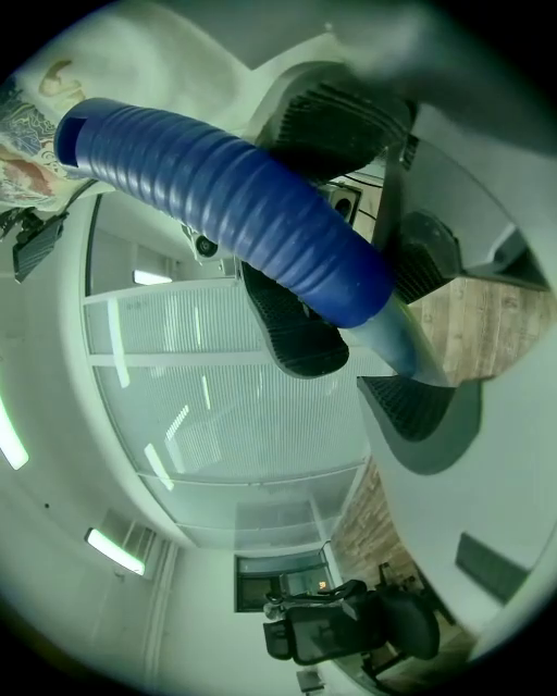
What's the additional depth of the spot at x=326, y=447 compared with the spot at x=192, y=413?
Looks like 0.20 meters.
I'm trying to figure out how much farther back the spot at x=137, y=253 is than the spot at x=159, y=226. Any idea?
Roughly 0.35 meters.
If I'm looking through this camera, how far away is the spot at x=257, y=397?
It's 1.07 meters away.
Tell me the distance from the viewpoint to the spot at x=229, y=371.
About 1.02 meters from the camera.
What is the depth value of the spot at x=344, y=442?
I'd say 1.26 meters.
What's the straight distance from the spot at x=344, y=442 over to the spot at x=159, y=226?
It's about 4.06 meters.
